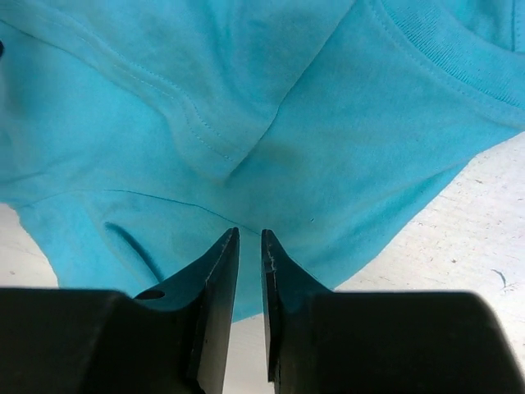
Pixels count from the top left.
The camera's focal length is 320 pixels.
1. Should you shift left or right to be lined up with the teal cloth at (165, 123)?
left
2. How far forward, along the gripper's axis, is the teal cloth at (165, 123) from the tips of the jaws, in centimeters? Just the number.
4.0
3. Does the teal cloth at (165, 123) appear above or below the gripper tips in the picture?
above
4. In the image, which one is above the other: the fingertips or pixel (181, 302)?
the fingertips
